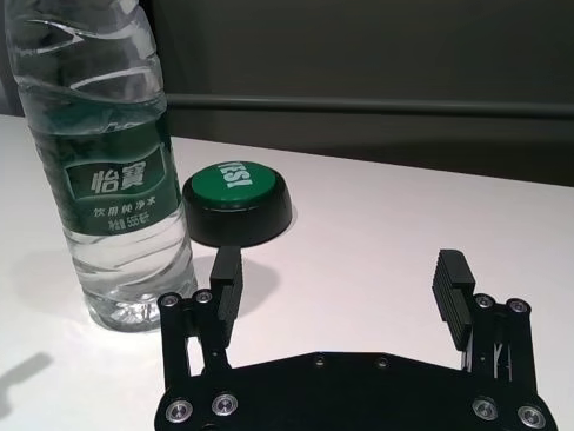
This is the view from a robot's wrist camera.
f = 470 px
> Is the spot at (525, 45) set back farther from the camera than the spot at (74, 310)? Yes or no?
Yes.
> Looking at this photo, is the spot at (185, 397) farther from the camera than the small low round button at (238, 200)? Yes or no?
No.
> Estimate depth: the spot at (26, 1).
17.4 centimetres.
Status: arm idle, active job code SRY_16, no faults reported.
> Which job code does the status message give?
SRY_16
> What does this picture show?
A black two-fingered gripper faces a white table holding a bottle of water and a round push button.
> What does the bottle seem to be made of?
Clear plastic
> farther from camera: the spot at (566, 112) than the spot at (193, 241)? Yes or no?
Yes.
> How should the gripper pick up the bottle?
Grip its sides gently, keeping it upright
